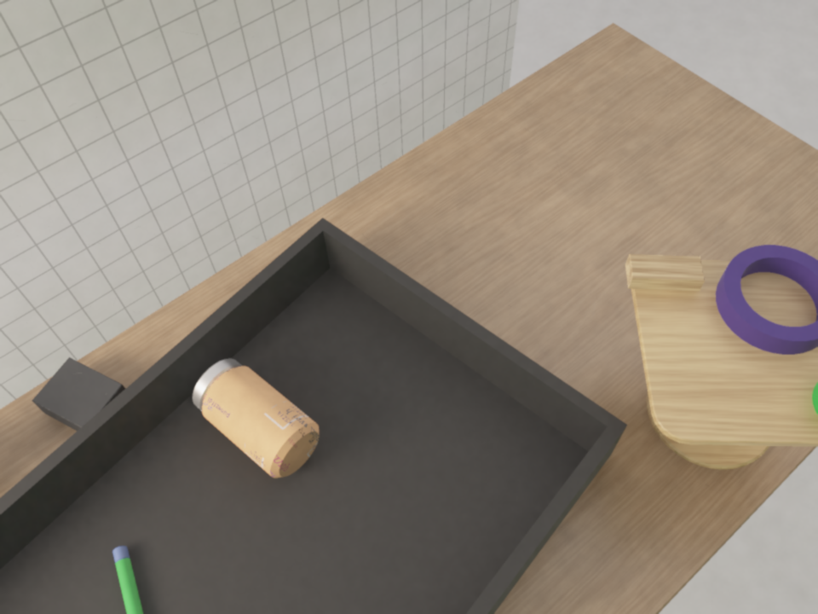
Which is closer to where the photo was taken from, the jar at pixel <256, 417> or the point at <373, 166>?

The jar at pixel <256, 417>

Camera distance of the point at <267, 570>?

Approx. 28 inches

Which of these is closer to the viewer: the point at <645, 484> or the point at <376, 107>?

The point at <645, 484>

